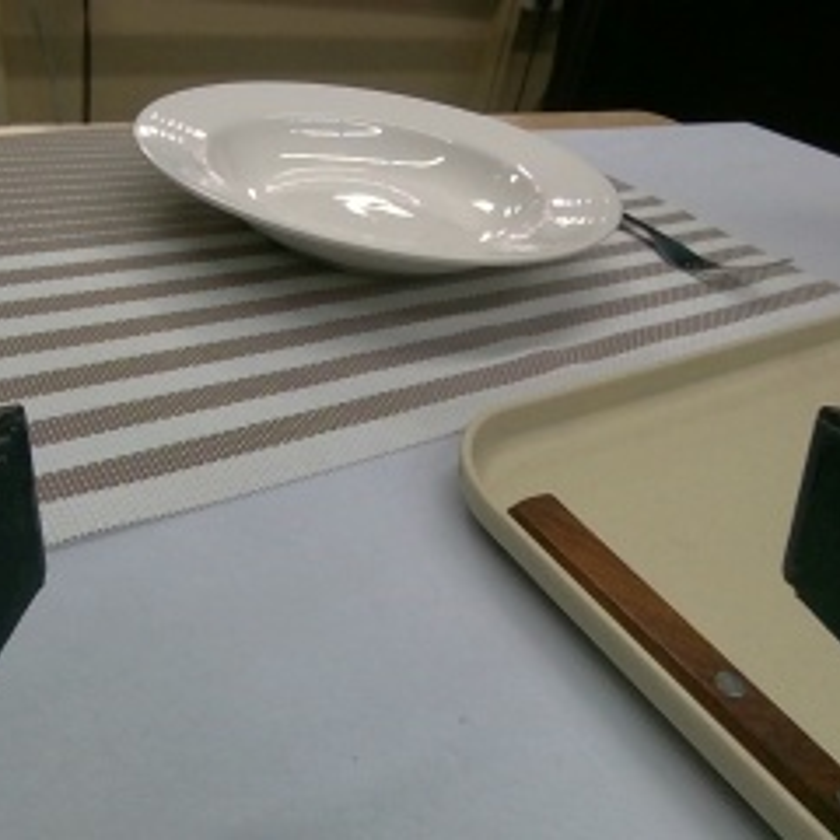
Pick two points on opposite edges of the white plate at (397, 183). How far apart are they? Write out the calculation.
Real size: about 19.8 cm
Edge pixels: (139, 142), (619, 222)
Apparent size = sqrt((619 - 139)^2 + (222 - 142)^2) = 487 px
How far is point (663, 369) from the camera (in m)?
0.261
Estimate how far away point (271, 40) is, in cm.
160.1
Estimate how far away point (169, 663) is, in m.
0.158
